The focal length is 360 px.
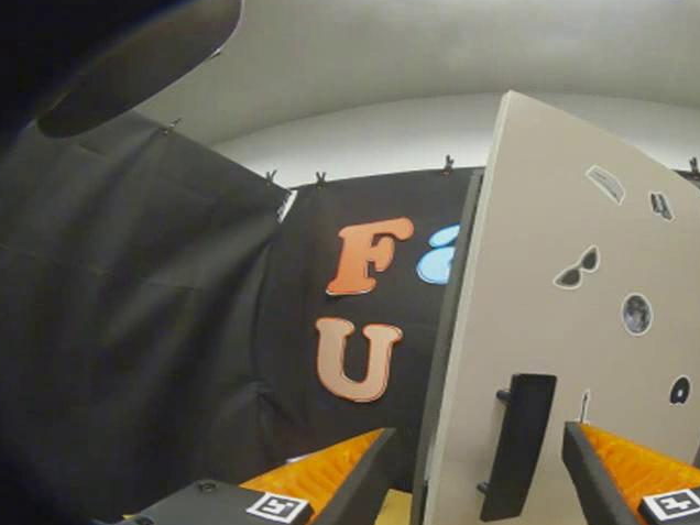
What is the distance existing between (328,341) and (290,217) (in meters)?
0.627

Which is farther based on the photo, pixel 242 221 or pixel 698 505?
pixel 242 221

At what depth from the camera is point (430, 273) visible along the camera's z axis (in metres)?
1.042

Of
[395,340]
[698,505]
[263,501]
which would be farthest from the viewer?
[395,340]

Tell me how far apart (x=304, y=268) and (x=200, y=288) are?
40.2 centimetres

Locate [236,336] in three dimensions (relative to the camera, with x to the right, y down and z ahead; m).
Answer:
(-0.454, 0.295, 1.319)

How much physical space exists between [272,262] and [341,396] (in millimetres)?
663

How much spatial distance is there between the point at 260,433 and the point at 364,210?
3.323ft

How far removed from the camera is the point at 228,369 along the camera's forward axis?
1271 mm

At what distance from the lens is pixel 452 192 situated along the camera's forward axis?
1.141 meters

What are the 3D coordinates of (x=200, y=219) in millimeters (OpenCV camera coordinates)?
(-540, -182, 1193)

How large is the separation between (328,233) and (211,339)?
0.619 meters

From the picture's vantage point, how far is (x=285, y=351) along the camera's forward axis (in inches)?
50.06

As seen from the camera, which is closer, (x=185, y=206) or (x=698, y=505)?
(x=698, y=505)

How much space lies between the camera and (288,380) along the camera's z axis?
1228 mm

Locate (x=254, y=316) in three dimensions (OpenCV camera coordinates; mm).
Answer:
(-383, 221, 1372)

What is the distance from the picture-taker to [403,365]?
988 millimetres

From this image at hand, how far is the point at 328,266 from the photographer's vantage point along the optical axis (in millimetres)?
1296

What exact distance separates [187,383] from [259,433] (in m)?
0.343

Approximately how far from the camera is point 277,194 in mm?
1508

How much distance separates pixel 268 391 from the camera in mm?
1261

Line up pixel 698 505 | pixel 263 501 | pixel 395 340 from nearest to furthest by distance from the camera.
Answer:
pixel 698 505
pixel 263 501
pixel 395 340
